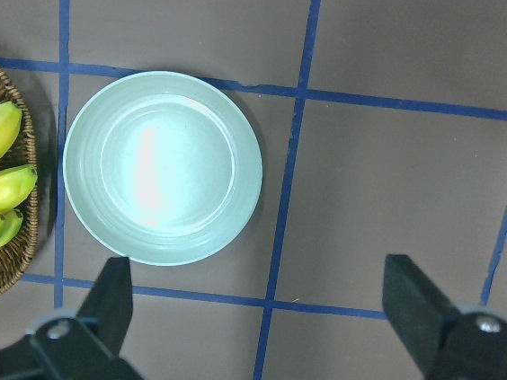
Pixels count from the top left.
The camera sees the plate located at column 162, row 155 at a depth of 17.0 inches.
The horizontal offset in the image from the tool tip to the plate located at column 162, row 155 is 3.3 inches left.
